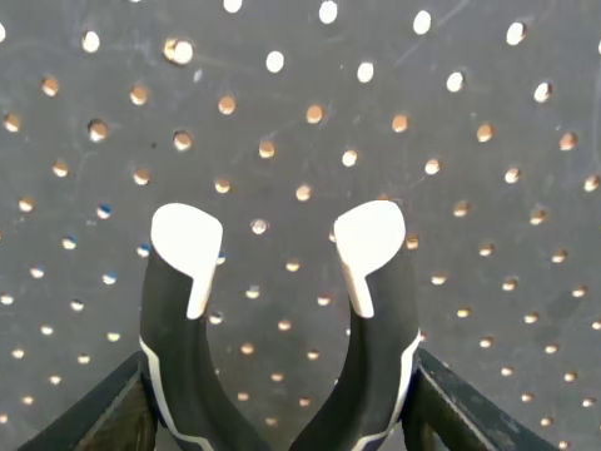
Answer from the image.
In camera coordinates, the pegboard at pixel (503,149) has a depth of 5.8 inches.
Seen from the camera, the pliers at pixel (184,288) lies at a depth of 3.0 inches.
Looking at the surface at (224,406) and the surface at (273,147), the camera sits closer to the surface at (224,406).
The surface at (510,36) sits 5.2 inches from the camera.
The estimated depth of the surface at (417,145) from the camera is 5.7 inches.
